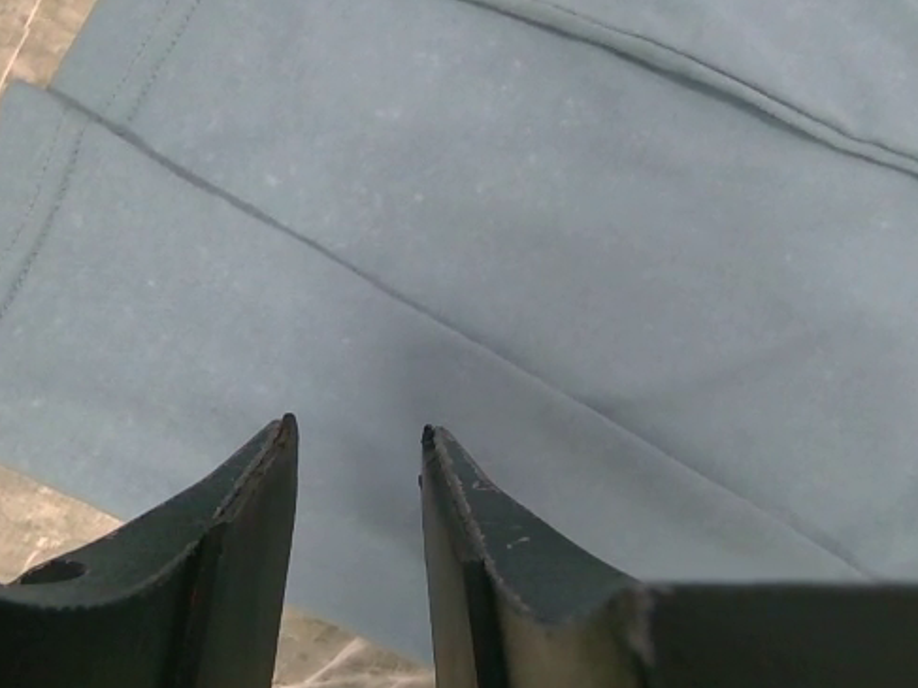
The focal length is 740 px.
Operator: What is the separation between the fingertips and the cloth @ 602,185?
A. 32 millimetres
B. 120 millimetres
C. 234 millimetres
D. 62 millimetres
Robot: B
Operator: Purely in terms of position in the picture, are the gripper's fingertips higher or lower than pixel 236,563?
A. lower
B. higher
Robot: B
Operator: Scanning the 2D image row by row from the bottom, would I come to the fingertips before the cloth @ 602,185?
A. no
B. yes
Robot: B
